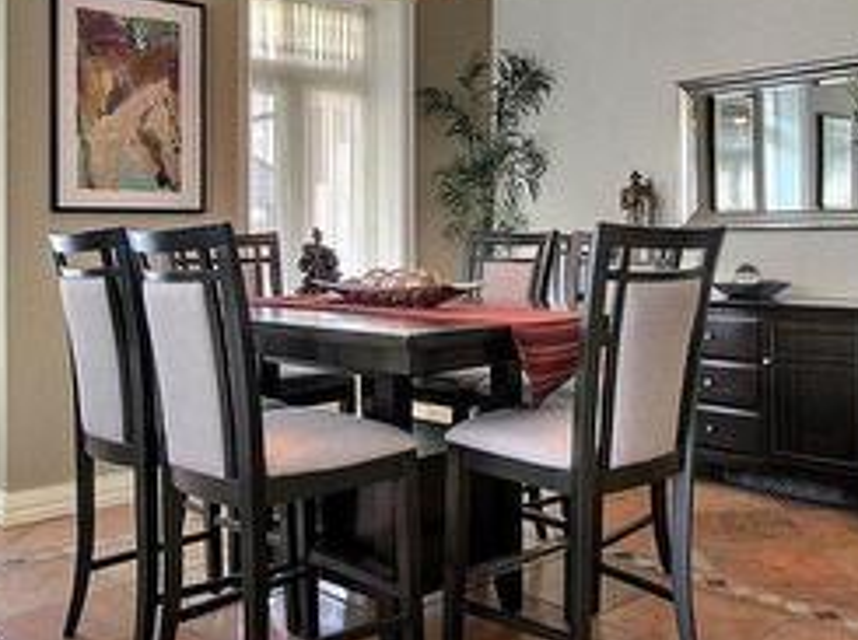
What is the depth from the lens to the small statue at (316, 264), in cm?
398.2
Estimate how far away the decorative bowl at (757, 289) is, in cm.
438.7
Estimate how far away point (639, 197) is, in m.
5.197
